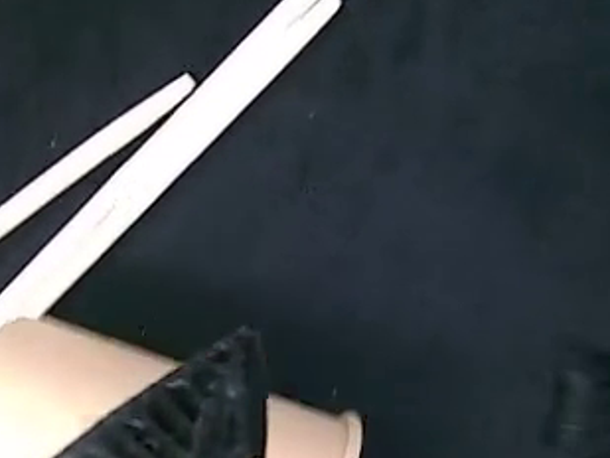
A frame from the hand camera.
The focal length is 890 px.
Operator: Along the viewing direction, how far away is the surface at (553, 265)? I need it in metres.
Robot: 0.234
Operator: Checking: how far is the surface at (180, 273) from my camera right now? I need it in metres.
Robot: 0.232
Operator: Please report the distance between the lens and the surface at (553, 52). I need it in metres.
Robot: 0.224
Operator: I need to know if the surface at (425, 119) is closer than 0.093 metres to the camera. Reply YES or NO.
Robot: NO
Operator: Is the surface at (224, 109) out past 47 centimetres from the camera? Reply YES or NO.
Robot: NO
